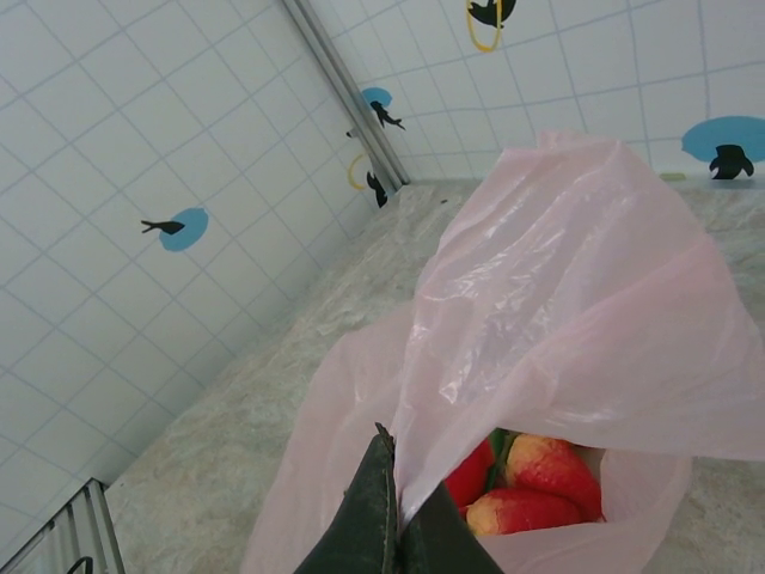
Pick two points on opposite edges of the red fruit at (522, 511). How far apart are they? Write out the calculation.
Real span ≈ 2.7 cm
Edge pixels: (519, 488), (525, 530)
Span in pixels = √((525 − 519)² + (530 − 488)²) = 42 px
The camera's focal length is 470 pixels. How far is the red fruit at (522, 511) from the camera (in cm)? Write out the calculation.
Distance = focal length × real span ÷ span in pixels = 470 × 2.7 ÷ 42 = 30.2 cm
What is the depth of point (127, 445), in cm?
73.0
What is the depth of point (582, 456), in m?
0.349
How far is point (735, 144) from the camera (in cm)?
49.4
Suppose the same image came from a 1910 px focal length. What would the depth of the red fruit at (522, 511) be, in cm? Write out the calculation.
Distance = focal length × real span ÷ span in pixels = 1910 × 2.7 ÷ 42 = 122.8 cm
